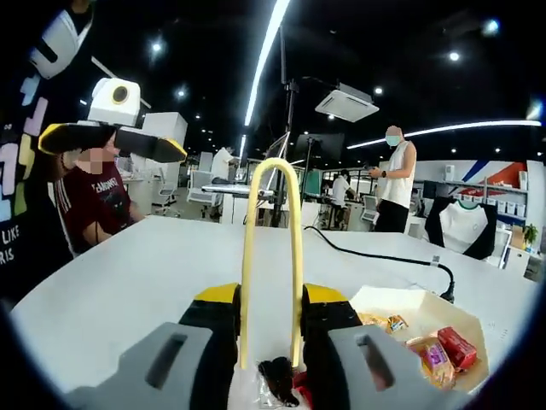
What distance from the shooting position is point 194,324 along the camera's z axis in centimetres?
5.8

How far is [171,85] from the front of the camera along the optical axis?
9.493 ft

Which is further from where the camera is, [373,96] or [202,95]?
[202,95]

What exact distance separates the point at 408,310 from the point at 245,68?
348.0cm

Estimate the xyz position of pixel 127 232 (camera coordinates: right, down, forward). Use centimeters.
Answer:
(-33.5, 6.7, 31.8)

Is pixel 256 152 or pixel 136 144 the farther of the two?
pixel 256 152

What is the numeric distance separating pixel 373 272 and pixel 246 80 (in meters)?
3.644

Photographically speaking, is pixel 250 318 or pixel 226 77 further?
pixel 226 77

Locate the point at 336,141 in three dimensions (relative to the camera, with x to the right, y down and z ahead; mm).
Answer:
(690, -659, 1718)

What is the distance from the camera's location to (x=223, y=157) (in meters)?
3.092

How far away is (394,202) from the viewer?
1.416 m

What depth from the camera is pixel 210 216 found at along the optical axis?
3240 millimetres

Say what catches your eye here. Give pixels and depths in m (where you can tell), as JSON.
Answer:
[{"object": "shallow cream tray", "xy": [401, 301], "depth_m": 0.168}, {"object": "red packet", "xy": [459, 346]}]

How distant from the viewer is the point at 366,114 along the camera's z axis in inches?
106.32

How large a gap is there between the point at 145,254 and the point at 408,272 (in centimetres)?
54.5

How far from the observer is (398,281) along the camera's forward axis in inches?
10.38

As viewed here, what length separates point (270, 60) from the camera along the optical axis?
2200 millimetres

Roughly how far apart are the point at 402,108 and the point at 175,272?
411.3 centimetres
